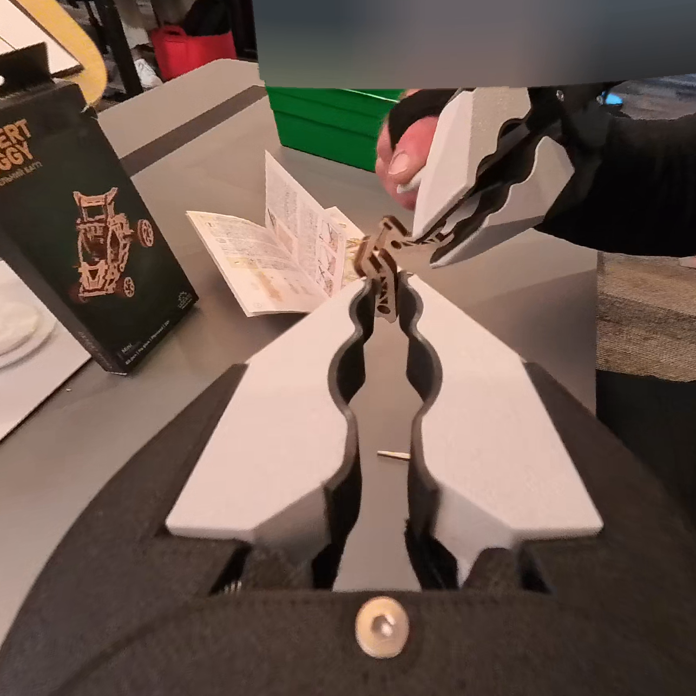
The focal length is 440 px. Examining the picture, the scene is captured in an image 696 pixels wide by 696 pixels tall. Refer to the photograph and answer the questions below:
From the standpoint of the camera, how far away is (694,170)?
302mm

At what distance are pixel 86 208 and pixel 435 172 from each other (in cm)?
25.8

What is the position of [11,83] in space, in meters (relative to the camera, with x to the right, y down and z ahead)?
(-0.200, -0.161, 0.274)

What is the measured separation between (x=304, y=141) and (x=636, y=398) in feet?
1.68

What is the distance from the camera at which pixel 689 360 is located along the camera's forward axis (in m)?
1.20

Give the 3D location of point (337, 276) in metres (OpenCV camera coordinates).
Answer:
(-0.006, -0.062, 0.371)

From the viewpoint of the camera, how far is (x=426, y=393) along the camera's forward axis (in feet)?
0.32

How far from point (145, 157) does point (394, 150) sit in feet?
1.67

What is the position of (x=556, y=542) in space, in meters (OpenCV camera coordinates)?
(0.030, 0.027, 0.061)

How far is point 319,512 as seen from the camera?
0.07 metres

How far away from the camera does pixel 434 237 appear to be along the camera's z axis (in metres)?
0.16

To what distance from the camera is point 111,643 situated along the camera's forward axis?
0.06m

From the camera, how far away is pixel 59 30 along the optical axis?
331 mm

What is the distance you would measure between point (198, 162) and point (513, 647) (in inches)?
25.72

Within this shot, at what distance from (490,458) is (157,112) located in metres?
0.81

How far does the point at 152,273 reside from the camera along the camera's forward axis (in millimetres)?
358

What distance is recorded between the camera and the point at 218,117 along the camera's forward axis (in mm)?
694
